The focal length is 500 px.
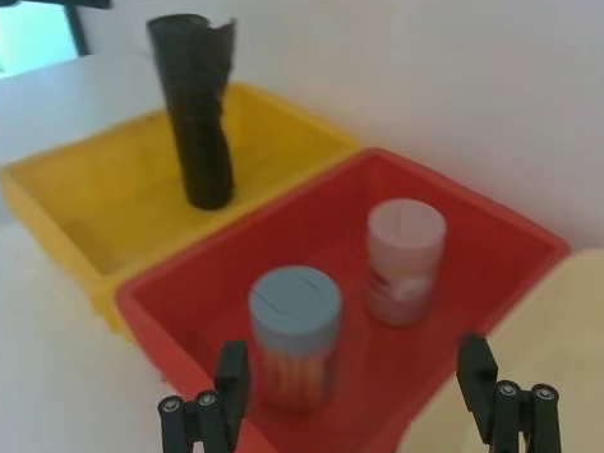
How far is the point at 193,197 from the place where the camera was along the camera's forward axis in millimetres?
452

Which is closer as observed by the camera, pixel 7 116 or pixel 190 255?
pixel 190 255

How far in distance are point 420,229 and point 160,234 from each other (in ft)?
0.75

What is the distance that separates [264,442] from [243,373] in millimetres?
82

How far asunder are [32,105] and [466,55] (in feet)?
1.62

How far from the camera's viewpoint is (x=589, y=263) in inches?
12.32

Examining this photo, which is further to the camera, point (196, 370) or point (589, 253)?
point (589, 253)

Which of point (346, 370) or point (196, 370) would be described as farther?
point (346, 370)

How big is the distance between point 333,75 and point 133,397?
1.113 ft

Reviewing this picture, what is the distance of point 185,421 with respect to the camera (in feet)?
0.47

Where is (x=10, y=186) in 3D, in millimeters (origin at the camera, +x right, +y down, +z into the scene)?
(-217, -29, 387)

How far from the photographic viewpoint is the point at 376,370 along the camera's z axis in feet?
1.07

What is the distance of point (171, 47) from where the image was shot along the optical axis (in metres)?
0.36

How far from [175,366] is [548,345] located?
0.24m

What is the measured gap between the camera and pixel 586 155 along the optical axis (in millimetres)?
337

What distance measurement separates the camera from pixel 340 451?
29.0 cm

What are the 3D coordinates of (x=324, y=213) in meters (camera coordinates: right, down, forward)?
(0.019, -0.010, 0.405)

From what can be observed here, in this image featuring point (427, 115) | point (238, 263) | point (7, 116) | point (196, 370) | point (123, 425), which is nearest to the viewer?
point (196, 370)

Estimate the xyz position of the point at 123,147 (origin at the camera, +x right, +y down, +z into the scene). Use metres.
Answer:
(-0.158, -0.070, 0.455)

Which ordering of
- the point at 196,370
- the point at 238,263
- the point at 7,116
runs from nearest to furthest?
the point at 196,370 < the point at 238,263 < the point at 7,116

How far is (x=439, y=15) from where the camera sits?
38.1cm

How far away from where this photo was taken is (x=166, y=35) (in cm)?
35.5

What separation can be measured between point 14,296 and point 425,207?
312 mm
